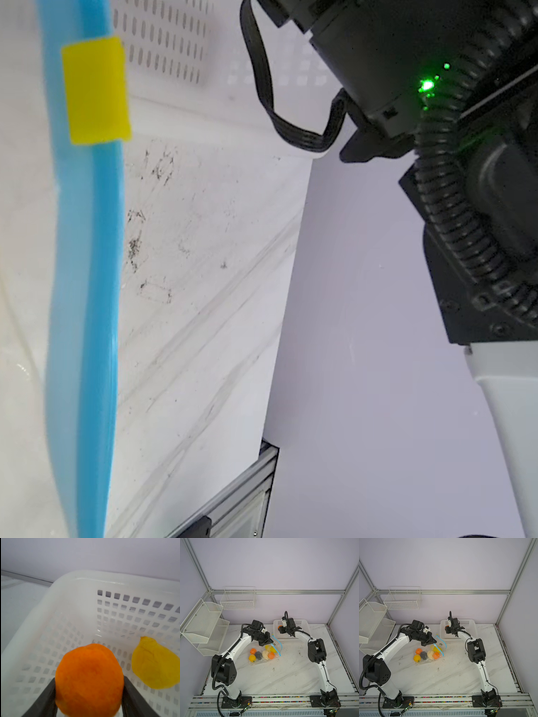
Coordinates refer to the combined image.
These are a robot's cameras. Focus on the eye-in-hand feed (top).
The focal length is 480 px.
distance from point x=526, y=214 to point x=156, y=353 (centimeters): 32.9
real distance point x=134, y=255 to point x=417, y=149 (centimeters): 25.4
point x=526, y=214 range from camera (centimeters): 17.8
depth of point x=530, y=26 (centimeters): 17.5
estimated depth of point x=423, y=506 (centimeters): 73.9
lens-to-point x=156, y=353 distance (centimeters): 44.2
